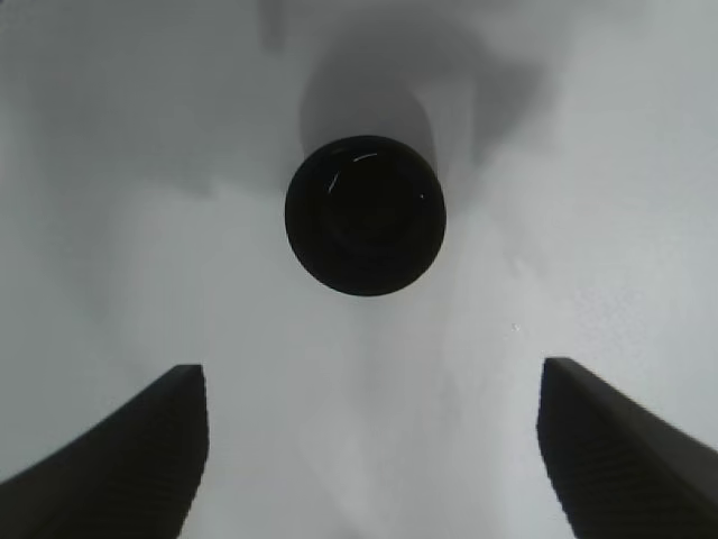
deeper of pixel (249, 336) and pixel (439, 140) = pixel (249, 336)
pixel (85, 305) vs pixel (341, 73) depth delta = 1.8 inches
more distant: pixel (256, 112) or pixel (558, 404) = pixel (256, 112)
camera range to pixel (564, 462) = 3.2 inches
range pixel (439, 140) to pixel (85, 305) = 6.5 inches
